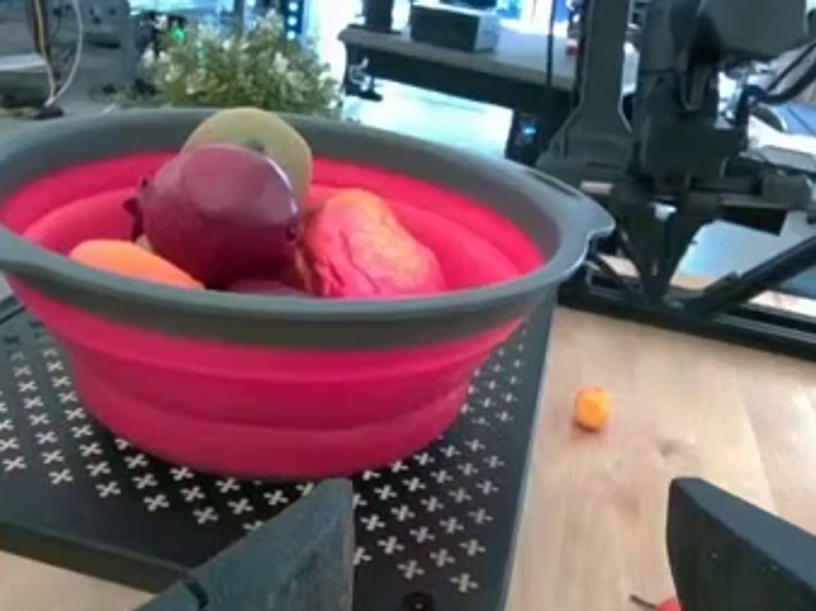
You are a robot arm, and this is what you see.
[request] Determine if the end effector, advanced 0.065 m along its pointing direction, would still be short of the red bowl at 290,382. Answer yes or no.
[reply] yes
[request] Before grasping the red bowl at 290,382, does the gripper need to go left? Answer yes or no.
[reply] yes
